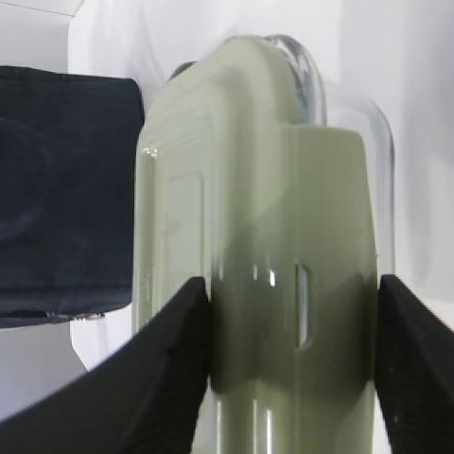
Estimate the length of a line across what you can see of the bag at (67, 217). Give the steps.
Actual size: about 24.6 cm
Opposite edges: (67, 74), (67, 322)
Size in pixels = 322 - 74 = 248 px
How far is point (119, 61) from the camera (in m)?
0.580
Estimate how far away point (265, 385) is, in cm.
10.3
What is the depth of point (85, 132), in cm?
43.8
